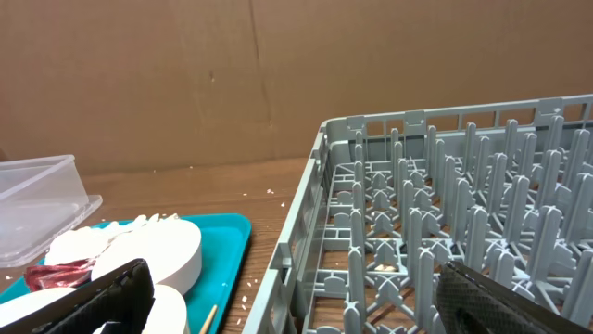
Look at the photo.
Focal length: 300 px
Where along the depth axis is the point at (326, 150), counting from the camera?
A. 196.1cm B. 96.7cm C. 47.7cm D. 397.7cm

C

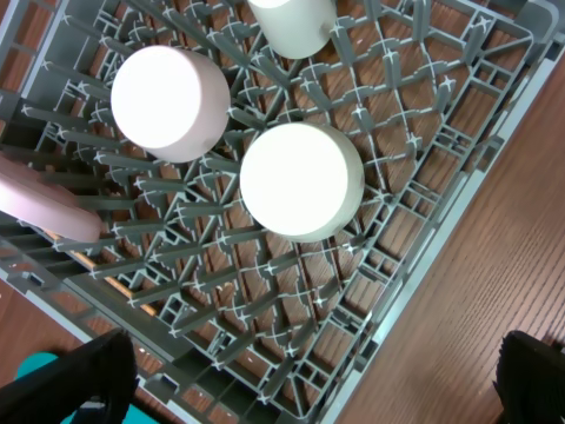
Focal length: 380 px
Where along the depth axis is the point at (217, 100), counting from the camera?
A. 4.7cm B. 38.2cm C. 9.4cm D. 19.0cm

B

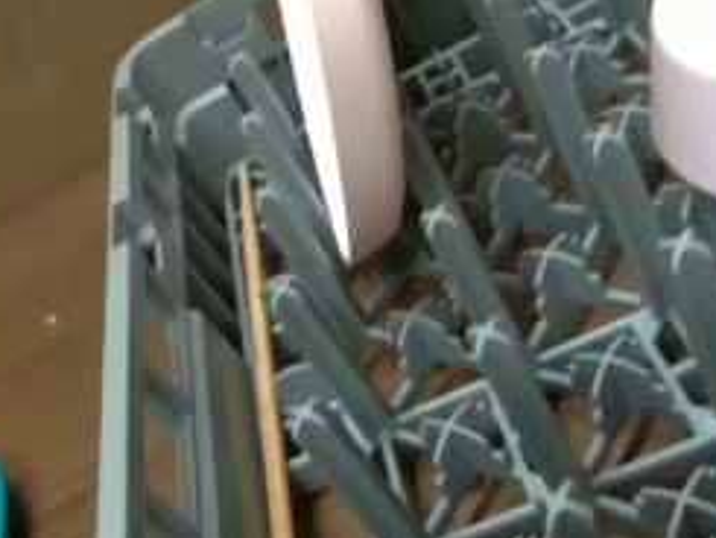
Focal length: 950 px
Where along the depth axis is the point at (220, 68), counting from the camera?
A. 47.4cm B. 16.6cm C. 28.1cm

A

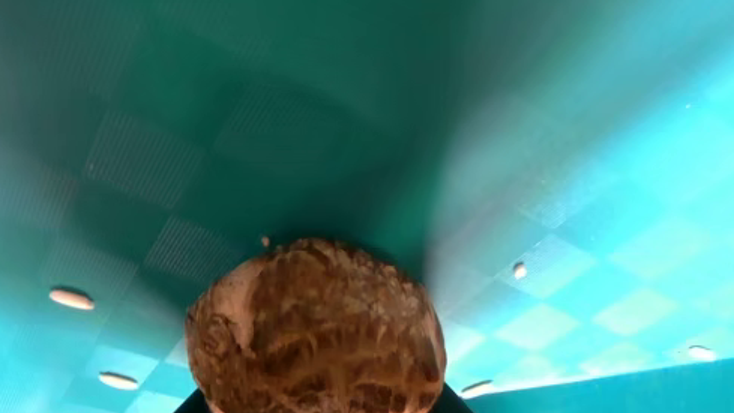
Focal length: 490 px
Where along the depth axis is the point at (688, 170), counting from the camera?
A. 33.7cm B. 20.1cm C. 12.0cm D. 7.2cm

D

